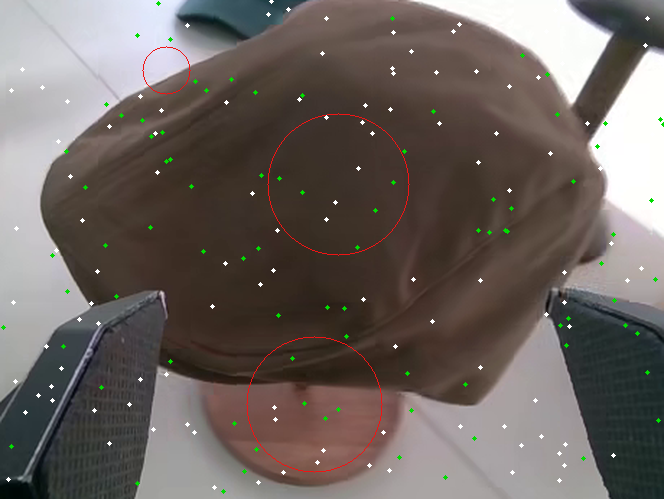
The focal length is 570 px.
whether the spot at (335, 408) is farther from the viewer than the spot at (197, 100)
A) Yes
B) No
A
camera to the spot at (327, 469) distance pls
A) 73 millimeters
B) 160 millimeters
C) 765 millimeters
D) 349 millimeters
D
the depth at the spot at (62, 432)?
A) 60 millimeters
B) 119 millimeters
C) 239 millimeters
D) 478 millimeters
A
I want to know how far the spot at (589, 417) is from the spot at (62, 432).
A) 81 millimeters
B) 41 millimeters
A
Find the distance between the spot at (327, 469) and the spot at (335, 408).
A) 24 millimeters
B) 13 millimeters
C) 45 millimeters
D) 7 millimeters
C
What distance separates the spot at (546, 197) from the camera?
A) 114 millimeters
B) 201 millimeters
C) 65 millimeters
B
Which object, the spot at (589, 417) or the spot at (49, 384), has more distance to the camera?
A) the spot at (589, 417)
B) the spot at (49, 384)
A
